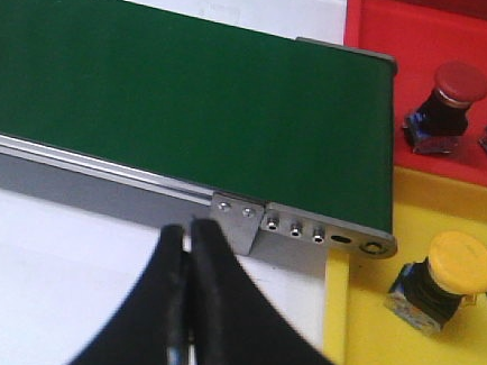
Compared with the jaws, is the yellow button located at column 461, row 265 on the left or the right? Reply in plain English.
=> My answer: right.
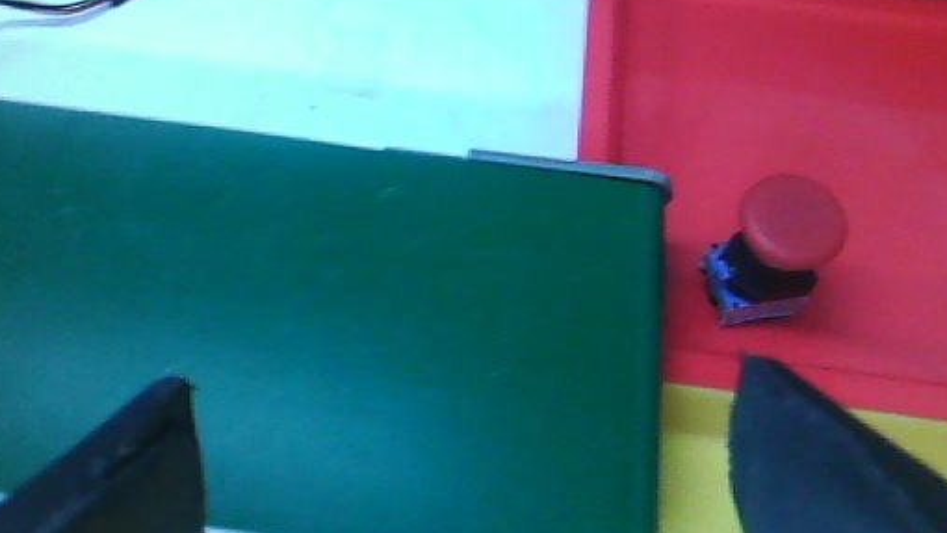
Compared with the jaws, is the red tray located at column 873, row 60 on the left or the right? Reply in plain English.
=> My answer: right.
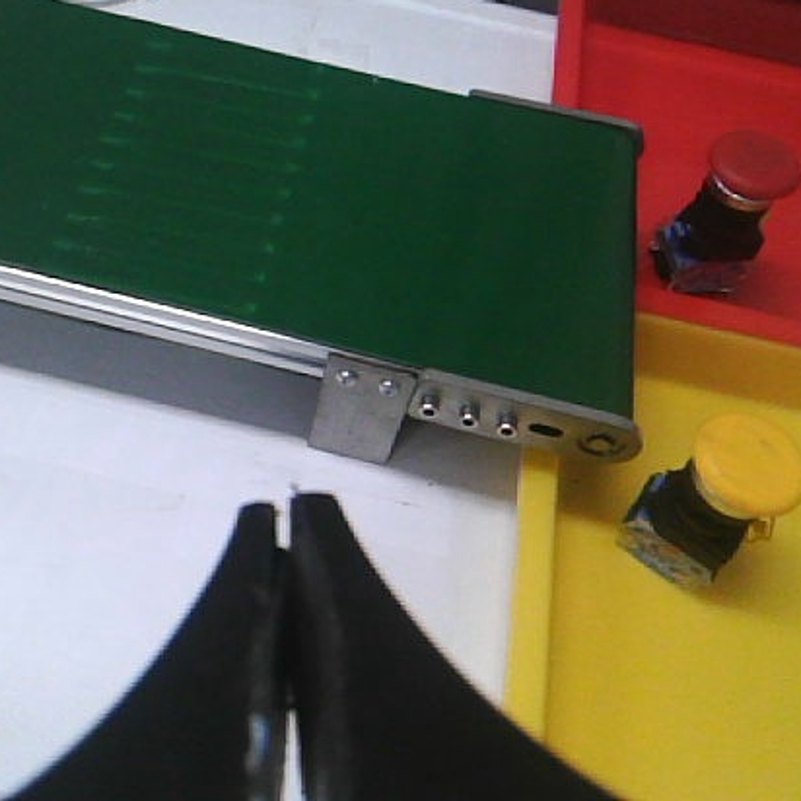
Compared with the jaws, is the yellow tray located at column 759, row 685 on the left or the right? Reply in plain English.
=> My answer: right.
